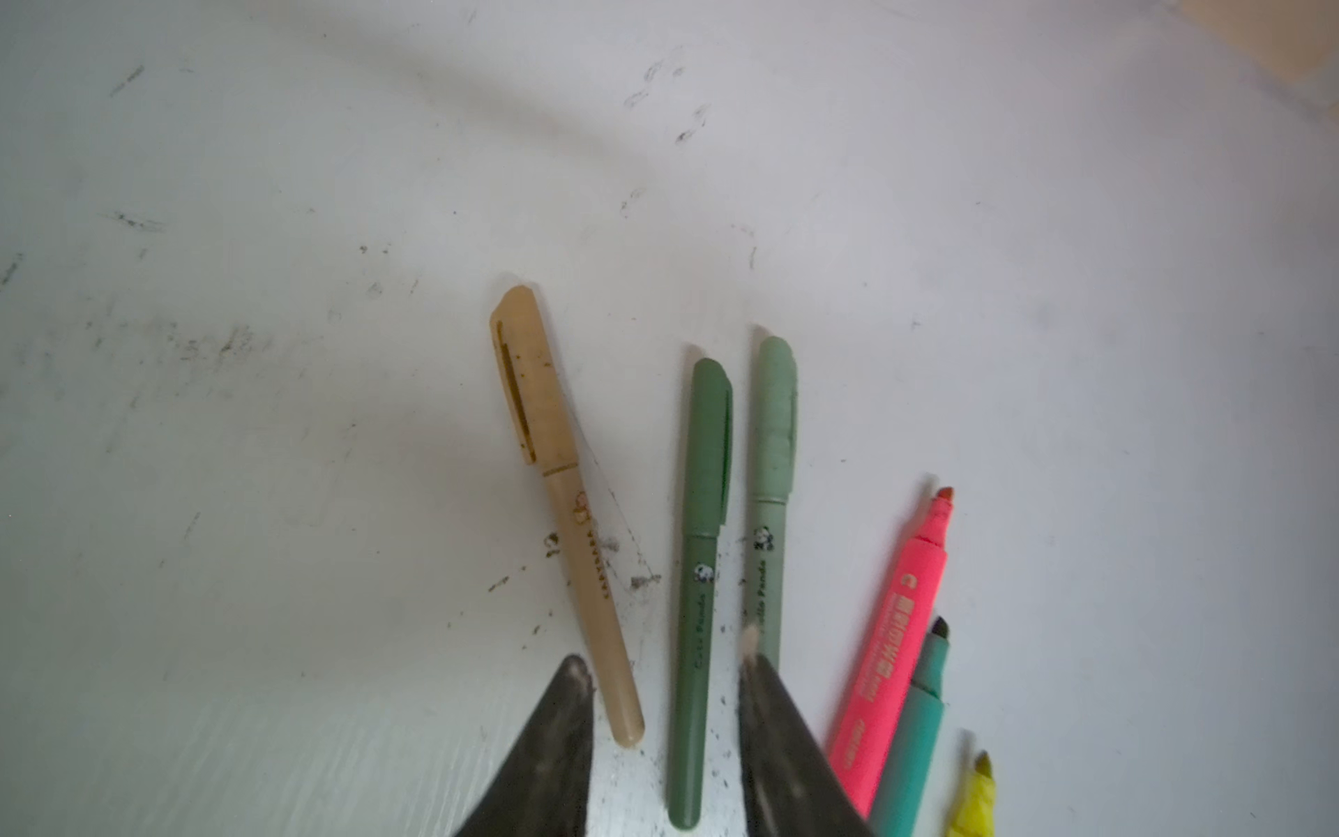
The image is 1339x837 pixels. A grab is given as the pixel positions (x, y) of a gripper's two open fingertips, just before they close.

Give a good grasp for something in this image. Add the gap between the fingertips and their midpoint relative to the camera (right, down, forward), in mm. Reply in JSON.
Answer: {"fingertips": [[517, 527], [619, 493]], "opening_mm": 34, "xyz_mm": [-32, 28, 152]}

